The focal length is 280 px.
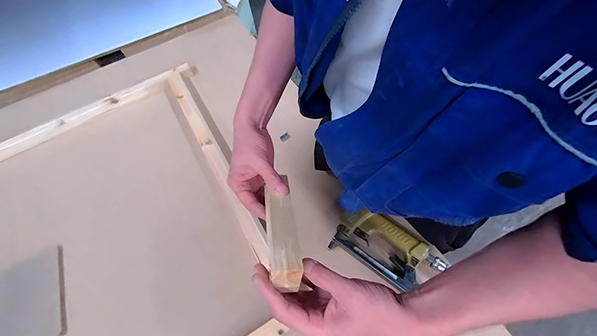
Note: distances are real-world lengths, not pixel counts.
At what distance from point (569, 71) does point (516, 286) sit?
8.26 inches

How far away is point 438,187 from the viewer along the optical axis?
9.68 inches

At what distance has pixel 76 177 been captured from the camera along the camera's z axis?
782mm

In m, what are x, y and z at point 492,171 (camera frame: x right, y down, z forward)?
(0.137, 0.002, 0.195)

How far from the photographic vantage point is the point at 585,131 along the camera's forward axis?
152 mm

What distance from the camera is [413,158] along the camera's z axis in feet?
0.83

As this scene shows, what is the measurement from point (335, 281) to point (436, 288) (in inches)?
4.37

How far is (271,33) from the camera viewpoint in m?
0.40

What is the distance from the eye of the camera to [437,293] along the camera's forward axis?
29.1 centimetres

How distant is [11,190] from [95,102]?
0.32 metres

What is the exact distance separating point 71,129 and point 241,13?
52.81 inches

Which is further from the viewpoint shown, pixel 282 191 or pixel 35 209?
pixel 35 209

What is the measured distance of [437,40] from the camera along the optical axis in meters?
0.19

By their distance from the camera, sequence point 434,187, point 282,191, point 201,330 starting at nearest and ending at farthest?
point 434,187 < point 282,191 < point 201,330

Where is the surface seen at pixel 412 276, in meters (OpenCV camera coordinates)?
(0.205, 0.193, 0.496)

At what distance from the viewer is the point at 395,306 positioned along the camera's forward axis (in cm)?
27.5

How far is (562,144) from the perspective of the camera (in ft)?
0.53

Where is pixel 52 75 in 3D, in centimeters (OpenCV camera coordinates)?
(-121.3, -45.9, 136.7)

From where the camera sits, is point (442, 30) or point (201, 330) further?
point (201, 330)

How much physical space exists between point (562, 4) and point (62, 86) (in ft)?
3.77

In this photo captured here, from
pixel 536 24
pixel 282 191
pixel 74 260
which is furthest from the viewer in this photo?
pixel 74 260

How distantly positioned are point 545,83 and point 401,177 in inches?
5.27

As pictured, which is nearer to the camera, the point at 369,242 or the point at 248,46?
the point at 369,242
